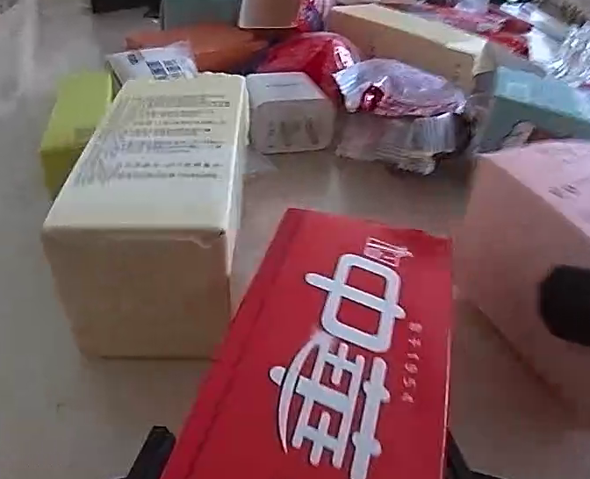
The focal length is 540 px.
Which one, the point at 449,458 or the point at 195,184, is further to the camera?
the point at 195,184

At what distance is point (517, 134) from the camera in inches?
8.35

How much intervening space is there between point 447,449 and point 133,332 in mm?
89

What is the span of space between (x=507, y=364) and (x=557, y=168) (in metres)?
0.060

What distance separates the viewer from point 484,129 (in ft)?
0.713

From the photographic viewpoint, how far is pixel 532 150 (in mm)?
151

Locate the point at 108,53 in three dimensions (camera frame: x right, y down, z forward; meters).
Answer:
(-0.147, -0.151, 0.396)

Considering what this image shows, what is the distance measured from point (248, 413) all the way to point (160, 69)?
217mm

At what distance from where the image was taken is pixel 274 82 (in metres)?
0.260

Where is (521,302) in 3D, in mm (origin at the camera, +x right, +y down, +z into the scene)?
(65, 17, 144)

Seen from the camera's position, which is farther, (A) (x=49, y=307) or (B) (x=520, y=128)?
(B) (x=520, y=128)

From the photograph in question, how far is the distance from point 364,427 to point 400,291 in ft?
0.123

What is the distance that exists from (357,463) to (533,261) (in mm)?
84

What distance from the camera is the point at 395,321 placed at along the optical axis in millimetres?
108

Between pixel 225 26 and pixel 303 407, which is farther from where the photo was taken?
pixel 225 26

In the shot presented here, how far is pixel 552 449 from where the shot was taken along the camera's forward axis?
12.4cm

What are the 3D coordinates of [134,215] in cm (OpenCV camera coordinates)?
(-3.8, -0.6, 12.4)

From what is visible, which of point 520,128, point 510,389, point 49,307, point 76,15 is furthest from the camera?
point 76,15

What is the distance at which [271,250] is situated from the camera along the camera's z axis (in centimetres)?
12.4

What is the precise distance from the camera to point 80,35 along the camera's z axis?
45.1 cm

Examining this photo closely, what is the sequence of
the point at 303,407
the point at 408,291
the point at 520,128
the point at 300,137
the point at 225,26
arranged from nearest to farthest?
1. the point at 303,407
2. the point at 408,291
3. the point at 520,128
4. the point at 300,137
5. the point at 225,26

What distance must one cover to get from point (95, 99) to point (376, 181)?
0.133 metres

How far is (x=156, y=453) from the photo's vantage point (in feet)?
0.296
